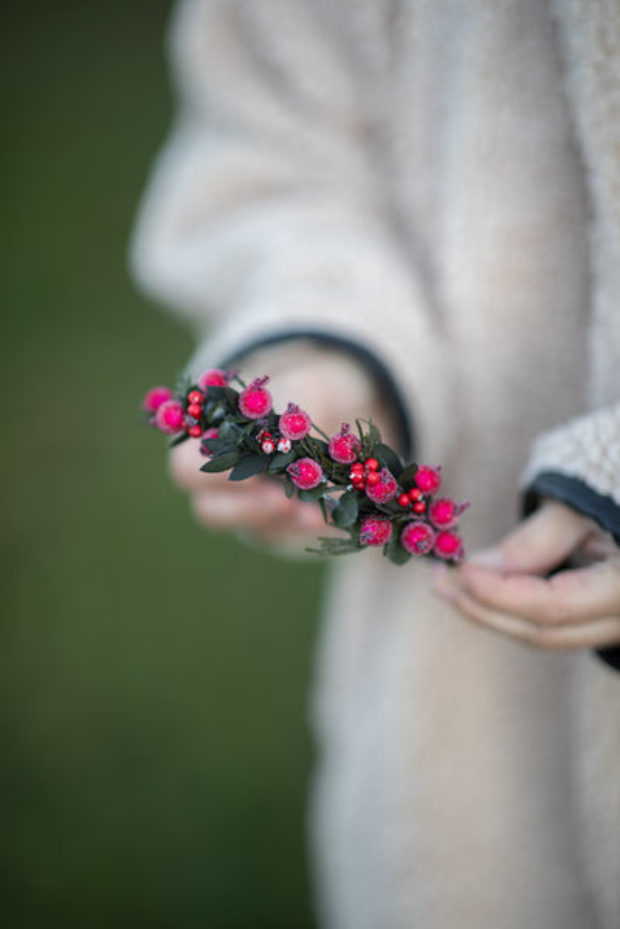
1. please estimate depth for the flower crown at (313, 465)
Around 38.4 centimeters.
